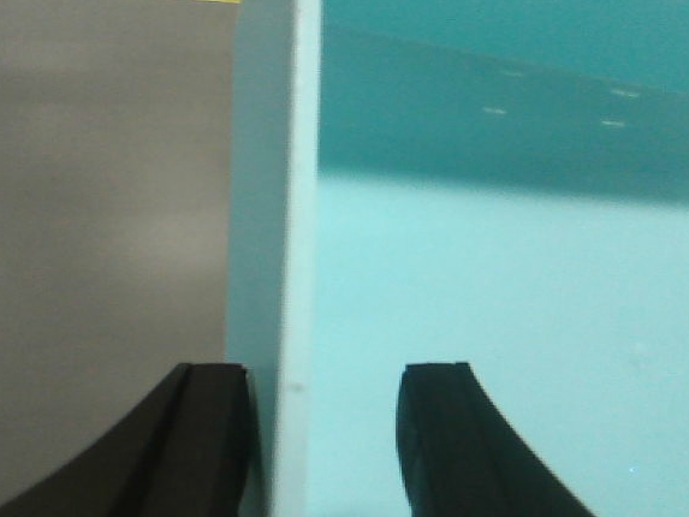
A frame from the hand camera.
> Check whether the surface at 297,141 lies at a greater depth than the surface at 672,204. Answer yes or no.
No
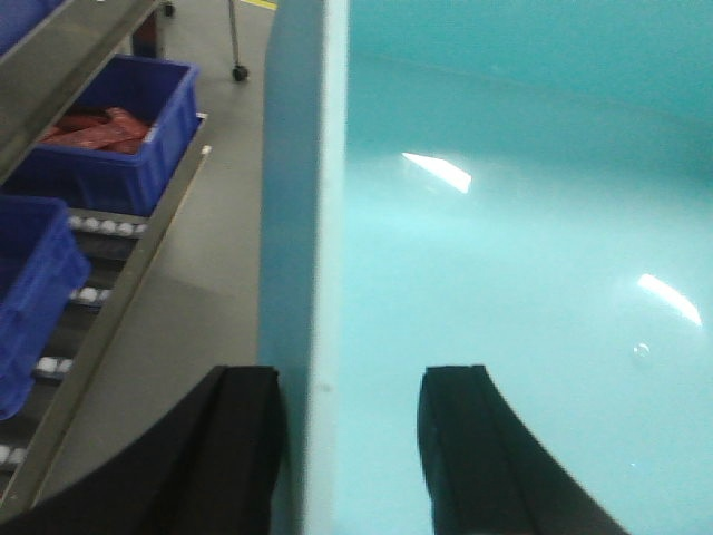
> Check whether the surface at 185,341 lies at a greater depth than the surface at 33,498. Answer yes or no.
Yes
